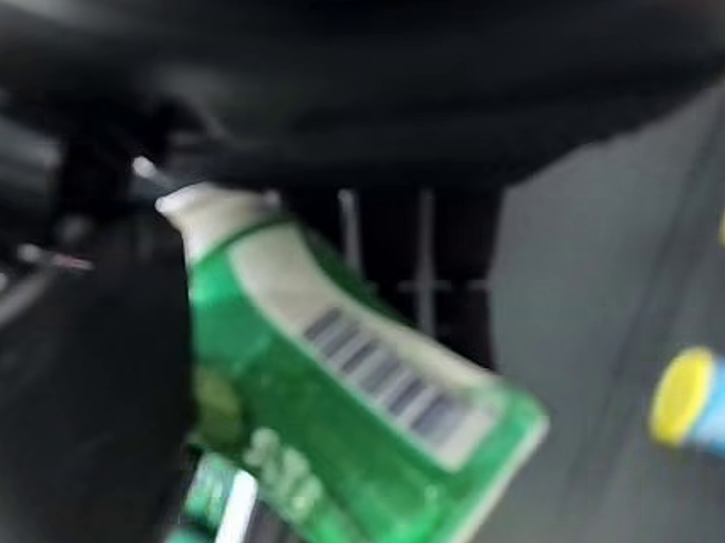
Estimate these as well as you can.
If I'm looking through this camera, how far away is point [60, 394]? The depth is 7.9 cm.
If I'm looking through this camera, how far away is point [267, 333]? The depth is 9.2 cm.
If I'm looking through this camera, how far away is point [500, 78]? The depth is 7.3 cm.
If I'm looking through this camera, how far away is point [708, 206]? The depth is 52.9 cm.
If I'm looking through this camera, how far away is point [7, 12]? The depth is 5.4 cm.
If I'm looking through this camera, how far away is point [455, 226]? The depth is 11.9 cm.
